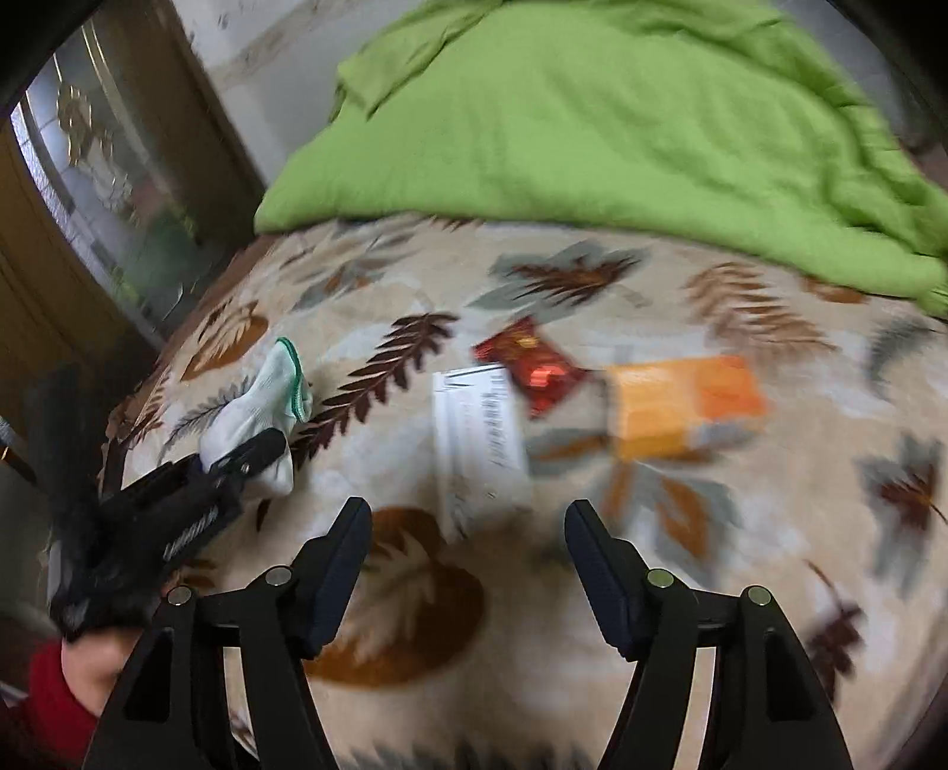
- The white box width? Tell me briefly.
- Close to 0.058 metres.
- Could you check which is nearer to the camera, the wrapper or the small carton? Answer in a sentence.
- It's the small carton.
- Tell me the distance between the white box at (474, 427) and the small carton at (682, 409). Answer in a sentence.
- My estimate is 0.126 metres.
